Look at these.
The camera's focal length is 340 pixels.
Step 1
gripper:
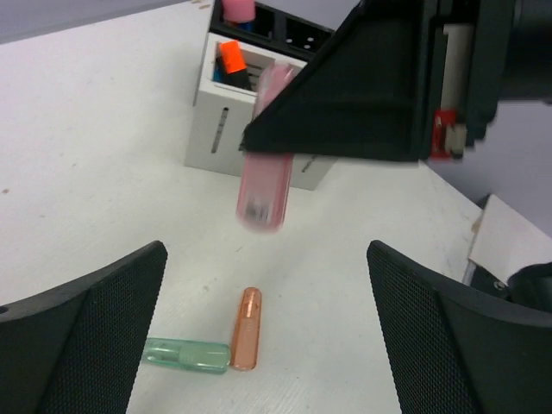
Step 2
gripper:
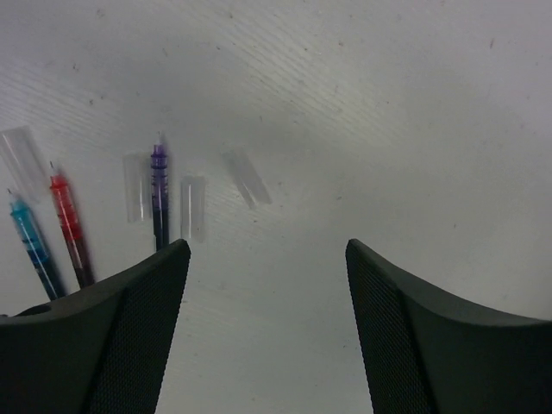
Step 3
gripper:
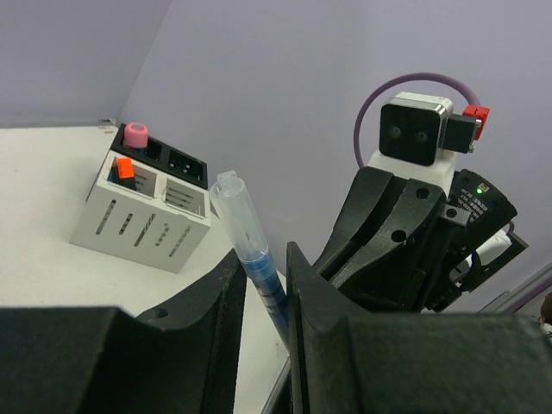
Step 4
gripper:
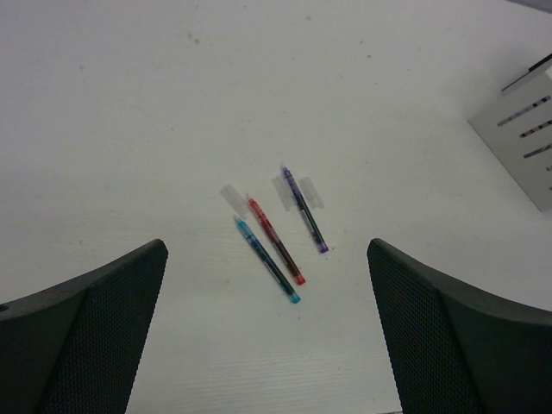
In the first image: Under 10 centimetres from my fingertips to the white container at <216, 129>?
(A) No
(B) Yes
A
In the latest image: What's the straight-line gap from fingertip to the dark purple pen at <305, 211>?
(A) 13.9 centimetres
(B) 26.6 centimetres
B
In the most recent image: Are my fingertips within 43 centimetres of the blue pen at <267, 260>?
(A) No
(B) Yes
B
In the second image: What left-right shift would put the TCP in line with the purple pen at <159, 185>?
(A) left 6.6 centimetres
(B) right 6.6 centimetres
A
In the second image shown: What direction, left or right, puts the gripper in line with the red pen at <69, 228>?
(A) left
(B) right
A
